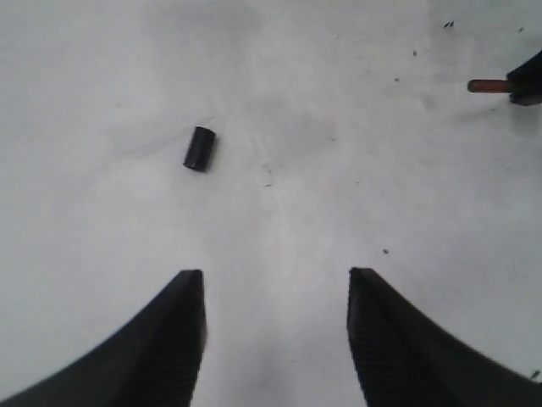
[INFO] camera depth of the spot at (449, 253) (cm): 35.6
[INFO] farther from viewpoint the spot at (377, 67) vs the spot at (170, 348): spot at (377, 67)
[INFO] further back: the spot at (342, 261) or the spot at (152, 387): spot at (342, 261)
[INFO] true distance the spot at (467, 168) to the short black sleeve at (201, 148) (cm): 23.1
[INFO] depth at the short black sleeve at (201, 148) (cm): 33.8
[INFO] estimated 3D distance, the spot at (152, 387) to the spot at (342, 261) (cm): 28.9
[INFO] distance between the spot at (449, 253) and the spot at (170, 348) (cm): 32.1
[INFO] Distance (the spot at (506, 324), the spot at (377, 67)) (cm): 24.4
